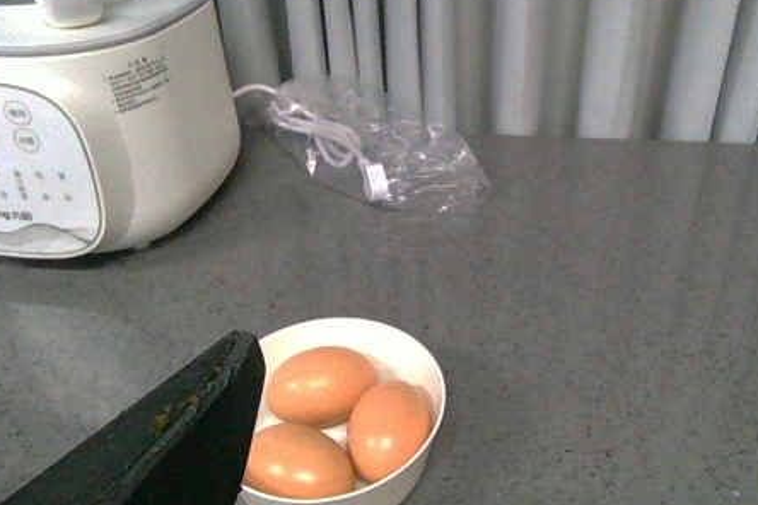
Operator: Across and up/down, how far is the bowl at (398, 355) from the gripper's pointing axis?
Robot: Go 49 mm left and 196 mm down.
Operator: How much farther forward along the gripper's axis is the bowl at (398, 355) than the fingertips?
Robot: Looks like 211 mm.
